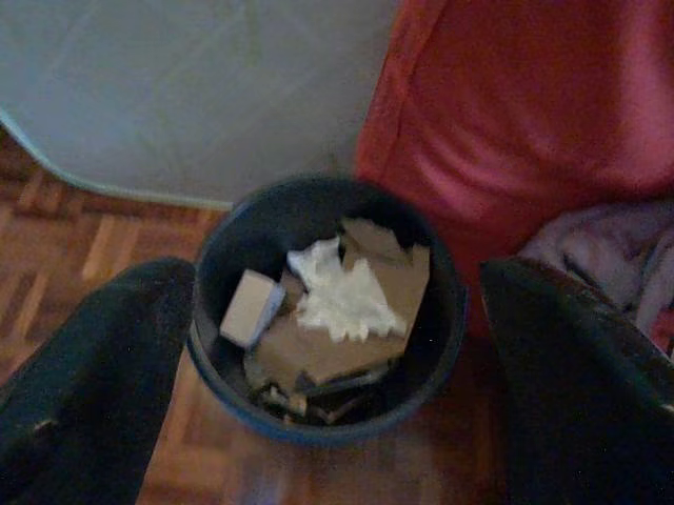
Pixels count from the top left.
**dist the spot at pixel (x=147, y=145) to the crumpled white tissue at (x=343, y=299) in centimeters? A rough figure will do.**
Approximately 39 cm.

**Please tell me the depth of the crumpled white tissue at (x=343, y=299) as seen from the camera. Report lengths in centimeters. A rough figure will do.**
Approximately 58 cm.

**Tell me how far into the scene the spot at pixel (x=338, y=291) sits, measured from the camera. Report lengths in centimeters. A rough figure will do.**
Approximately 59 cm.

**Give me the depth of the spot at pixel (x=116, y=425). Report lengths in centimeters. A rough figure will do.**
Approximately 7 cm.

